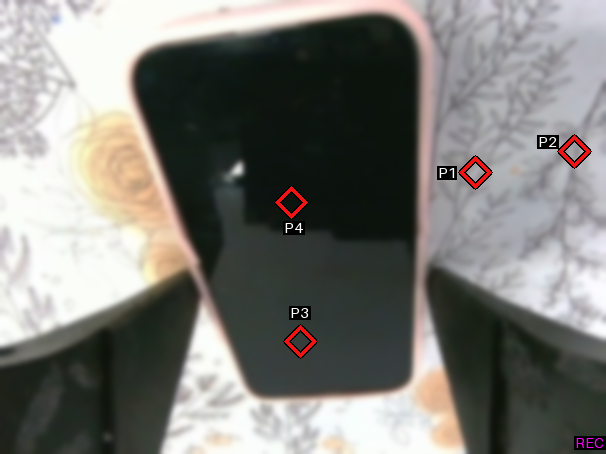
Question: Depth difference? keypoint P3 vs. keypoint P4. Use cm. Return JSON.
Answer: {"estimate_cm": 4}

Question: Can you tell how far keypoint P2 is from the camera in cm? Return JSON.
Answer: {"estimate_cm": 12}

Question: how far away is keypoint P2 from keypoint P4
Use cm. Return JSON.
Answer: {"estimate_cm": 9}

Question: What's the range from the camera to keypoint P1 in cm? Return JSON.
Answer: {"estimate_cm": 12}

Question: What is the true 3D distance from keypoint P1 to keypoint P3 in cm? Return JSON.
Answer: {"estimate_cm": 9}

